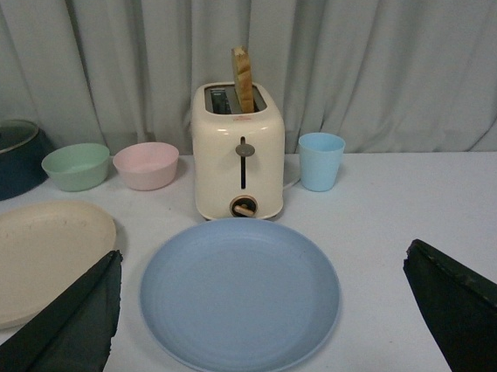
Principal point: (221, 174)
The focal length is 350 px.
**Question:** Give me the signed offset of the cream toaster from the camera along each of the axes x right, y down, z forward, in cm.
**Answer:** 2.3, -3.4, 44.4

